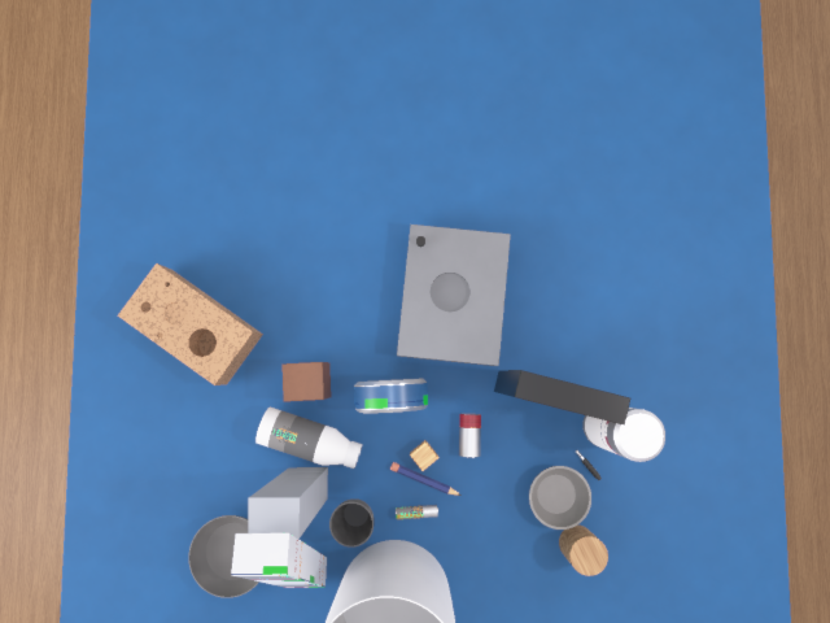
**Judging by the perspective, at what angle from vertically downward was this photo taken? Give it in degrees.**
5 degrees

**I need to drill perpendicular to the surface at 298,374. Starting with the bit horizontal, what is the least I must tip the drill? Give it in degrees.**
90 degrees

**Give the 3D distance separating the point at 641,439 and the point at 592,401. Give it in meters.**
0.083 m

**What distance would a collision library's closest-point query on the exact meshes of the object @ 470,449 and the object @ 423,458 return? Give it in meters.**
0.024 m

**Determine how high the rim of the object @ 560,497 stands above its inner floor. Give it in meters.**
0.022 m

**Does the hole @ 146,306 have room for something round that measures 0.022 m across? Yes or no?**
no

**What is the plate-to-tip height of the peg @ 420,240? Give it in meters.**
0.011 m

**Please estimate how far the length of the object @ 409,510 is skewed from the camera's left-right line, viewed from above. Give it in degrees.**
4 degrees

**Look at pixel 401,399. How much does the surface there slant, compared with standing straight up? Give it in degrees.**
72 degrees

